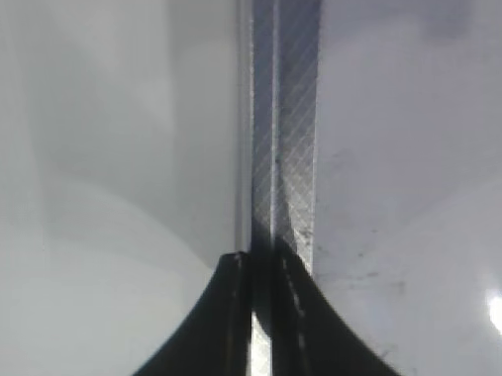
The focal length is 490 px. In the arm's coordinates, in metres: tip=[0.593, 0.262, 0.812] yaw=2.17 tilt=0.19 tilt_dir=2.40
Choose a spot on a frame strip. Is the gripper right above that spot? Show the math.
Frame strip: at (261, 278)
Where the gripper would land: (242, 248)
Gap right in the image ≈ 0.001 m
Gap up in the image ≈ 0.002 m
Image right, in the arm's axes = (cos(yaw), sin(yaw)) = (cos(2.17), sin(2.17)) = (-0.564, 0.826)
Image up, in the arm's axes = (-sin(yaw), cos(yaw)) = (-0.826, -0.564)
Move = gap right * image right + gap up * image up = 0.001 * (-0.564, 0.826) + 0.002 * (-0.826, -0.564) = (-0.002, 0.000) m
Target = tip + move = (0.593, 0.262) + (-0.002, 0.000) = (0.591, 0.262) m
Length of the move = sqrt((-0.002)^2 + 0.000^2) = 0.002 m
Lined up (within 0.02 m)? 0.002 < 0.02, so yes
